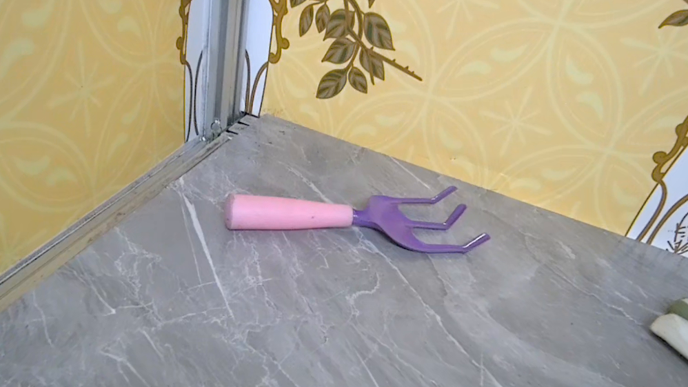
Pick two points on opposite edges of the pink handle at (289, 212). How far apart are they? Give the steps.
Actual size ≈ 10.3 cm
Edge pixels: (225, 212), (352, 212)
Size in the image = 352 - 225 = 127 px
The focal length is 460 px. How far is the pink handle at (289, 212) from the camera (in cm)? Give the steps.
Depth = focal length · actual size / size in the image = 460 · 10.3 / 127 = 37.3 cm
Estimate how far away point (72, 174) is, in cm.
37.5
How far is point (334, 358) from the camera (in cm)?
27.8
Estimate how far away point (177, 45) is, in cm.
45.9
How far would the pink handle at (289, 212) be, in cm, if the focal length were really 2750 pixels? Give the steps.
Depth = focal length · actual size / size in the image = 2750 · 10.3 / 127 = 223.0 cm
